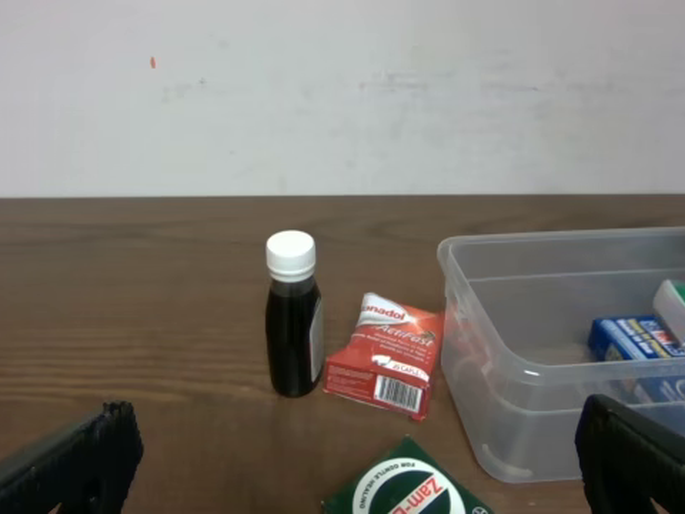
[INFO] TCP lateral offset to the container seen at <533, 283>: right: 4.9in
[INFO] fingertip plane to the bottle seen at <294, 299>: 6.8in
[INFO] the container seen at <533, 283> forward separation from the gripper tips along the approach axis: 8.0in
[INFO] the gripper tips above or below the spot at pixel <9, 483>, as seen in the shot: above
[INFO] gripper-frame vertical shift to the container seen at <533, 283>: down: 3.2in
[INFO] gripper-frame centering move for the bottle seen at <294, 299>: left: 1.2in; down: 3.0in
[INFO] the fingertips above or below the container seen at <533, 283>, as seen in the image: below
